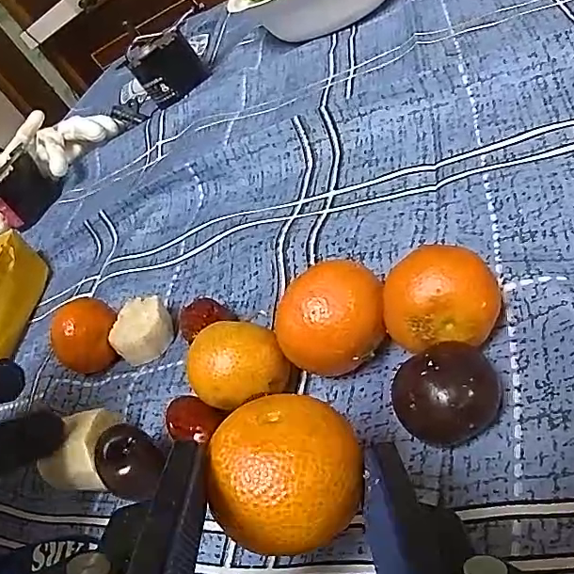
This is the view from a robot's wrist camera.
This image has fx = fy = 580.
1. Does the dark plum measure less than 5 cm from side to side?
Yes
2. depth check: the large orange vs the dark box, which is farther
The dark box
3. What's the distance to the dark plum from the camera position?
Approximately 13.8 cm
